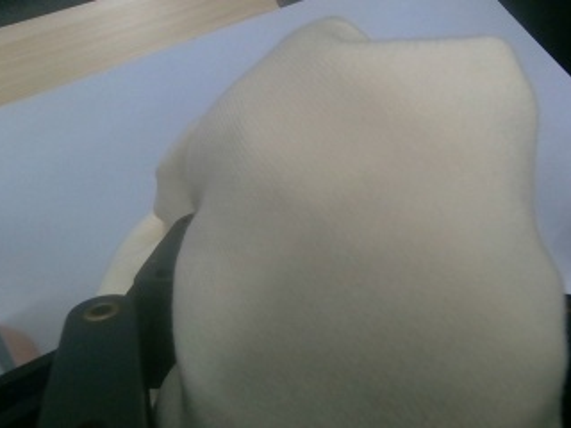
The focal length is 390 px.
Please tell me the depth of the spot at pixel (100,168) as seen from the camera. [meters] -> 0.324 m.
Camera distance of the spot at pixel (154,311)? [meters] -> 0.081 m.
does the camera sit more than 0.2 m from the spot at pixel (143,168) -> Yes.
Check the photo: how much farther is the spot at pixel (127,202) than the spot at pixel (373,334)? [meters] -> 0.256 m.
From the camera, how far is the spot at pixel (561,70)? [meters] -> 0.495 m.
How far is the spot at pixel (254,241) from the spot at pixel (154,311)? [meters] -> 0.029 m.
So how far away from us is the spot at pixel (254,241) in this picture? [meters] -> 0.070 m.
